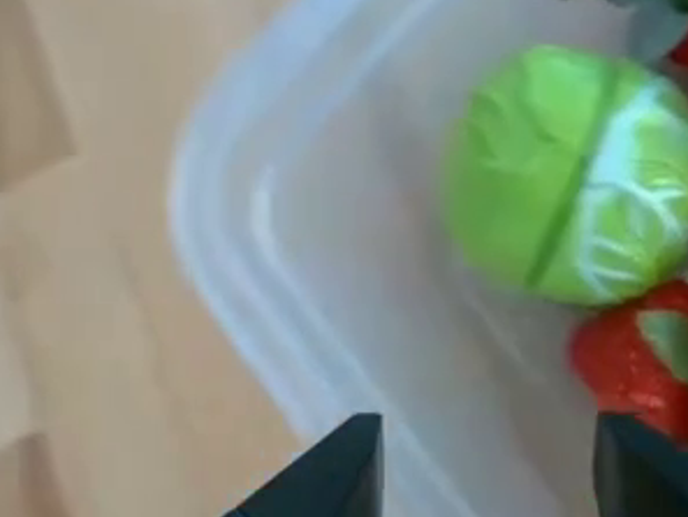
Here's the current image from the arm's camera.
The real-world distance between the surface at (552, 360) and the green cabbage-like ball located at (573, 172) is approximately 0.054 m.
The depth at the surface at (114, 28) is 0.218 m.
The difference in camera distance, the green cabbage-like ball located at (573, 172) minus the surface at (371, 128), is -0.058 m.
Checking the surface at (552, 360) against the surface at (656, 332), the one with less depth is the surface at (656, 332).
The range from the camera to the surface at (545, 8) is 0.175 m.
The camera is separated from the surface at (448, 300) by 0.176 m.
